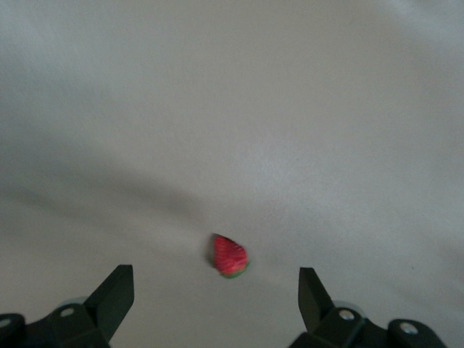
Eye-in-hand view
Where along the depth axis is the small red strawberry, counting from the camera? Answer in inches. A rough figure will do. Number only. Answer: 10
